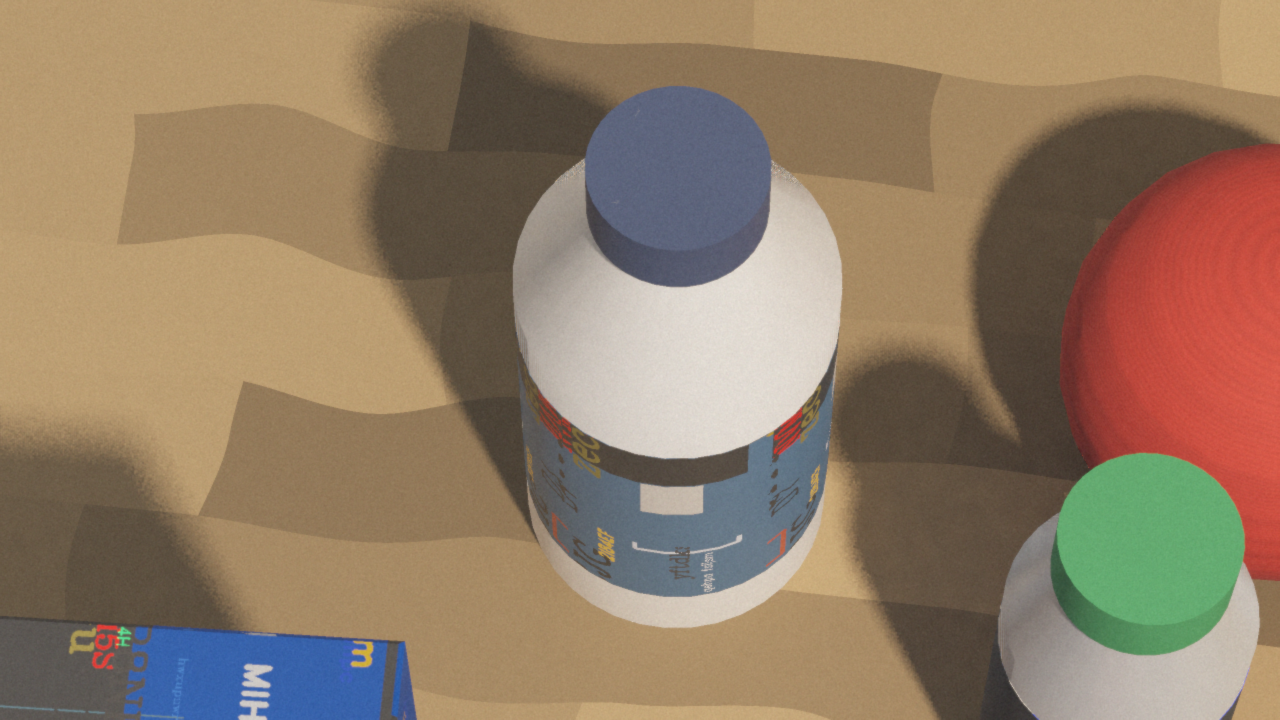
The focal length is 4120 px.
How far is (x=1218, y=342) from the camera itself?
2.328 feet

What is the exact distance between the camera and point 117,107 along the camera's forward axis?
0.81 meters

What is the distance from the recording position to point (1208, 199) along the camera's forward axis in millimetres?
724

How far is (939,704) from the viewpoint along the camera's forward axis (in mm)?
755

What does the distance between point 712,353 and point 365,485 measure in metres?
0.12

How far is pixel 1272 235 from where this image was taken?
715 mm

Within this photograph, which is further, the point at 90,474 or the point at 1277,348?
the point at 90,474

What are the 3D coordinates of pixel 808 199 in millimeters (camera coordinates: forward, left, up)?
(697, -29, 27)

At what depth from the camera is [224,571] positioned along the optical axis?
0.77 m

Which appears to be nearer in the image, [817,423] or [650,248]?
[650,248]

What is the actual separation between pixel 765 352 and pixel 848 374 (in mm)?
107

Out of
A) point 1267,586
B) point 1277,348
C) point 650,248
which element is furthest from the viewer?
point 1267,586

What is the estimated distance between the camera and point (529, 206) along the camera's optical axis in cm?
80.0

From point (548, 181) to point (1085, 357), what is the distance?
4.96 inches

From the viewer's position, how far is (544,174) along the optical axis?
80.3 centimetres

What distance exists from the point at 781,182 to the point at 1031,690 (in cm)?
9.4

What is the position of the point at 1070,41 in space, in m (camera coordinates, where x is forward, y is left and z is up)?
(0.815, -0.085, 0.063)

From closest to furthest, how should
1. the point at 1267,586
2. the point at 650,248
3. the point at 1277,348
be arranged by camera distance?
the point at 650,248 < the point at 1277,348 < the point at 1267,586

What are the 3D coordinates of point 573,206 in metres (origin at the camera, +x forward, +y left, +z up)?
(0.681, 0.011, 0.025)

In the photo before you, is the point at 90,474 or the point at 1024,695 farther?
the point at 90,474

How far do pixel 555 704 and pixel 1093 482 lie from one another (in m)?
0.14

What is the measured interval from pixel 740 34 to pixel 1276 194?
0.14 meters

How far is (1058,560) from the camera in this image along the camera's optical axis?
2.162 ft
